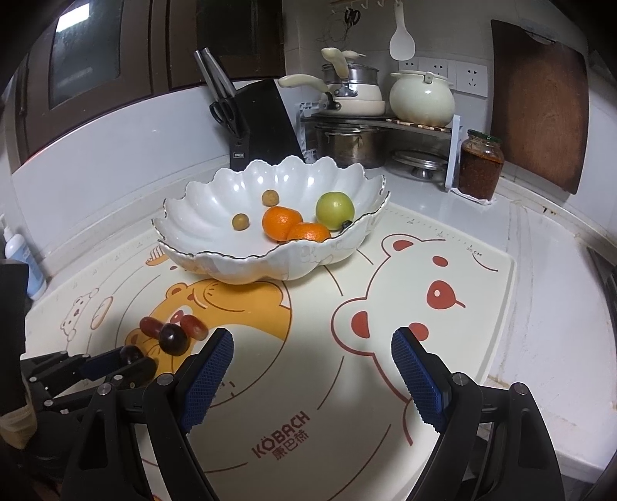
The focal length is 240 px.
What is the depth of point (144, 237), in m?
0.340
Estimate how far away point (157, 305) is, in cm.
21.8
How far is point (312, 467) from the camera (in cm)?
10.6
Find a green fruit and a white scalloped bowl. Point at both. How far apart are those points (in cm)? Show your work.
Green fruit: at (335, 207), depth ≈ 27.0 cm
White scalloped bowl: at (198, 237), depth ≈ 28.5 cm
Offset across the image ≈ 17.9 cm
Depth offset = 28.5 − 27.0 = 1.5 cm
Distance = √(offset across the image² + depth offset²) = √(17.9² + 1.5²) = 18.0 cm
